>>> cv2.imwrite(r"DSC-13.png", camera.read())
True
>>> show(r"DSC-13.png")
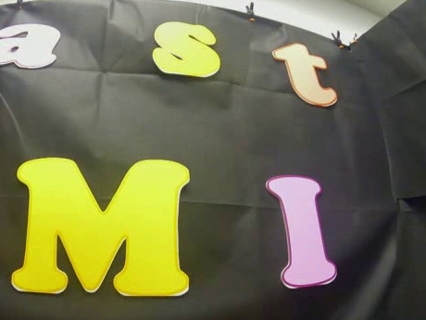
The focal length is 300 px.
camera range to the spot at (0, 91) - 0.578 metres
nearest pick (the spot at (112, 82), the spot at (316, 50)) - the spot at (112, 82)
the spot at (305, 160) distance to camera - 0.806 metres
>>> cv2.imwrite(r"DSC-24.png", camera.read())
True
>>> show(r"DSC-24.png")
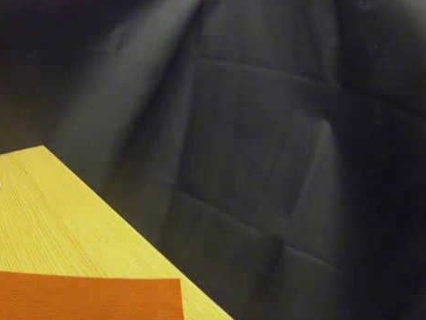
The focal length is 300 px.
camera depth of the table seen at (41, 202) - 0.319 metres
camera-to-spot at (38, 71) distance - 0.456 metres
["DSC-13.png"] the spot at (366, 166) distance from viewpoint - 0.878 metres
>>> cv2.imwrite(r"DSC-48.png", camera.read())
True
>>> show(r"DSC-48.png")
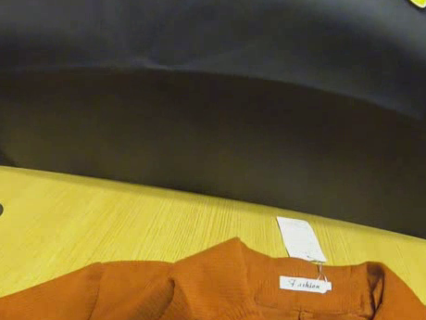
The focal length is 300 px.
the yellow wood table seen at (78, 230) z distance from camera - 0.300 metres
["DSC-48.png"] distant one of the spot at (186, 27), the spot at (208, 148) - the spot at (208, 148)
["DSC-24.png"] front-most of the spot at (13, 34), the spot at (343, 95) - the spot at (13, 34)
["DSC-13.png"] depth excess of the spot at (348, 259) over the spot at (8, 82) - 0.125 metres
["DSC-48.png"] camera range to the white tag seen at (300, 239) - 0.353 metres
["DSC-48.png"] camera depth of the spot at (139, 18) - 0.273 metres
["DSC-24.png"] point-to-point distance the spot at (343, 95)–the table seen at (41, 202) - 0.572 metres
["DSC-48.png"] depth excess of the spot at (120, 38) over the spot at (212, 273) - 0.038 metres
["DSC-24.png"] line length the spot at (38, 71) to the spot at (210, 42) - 0.386 metres
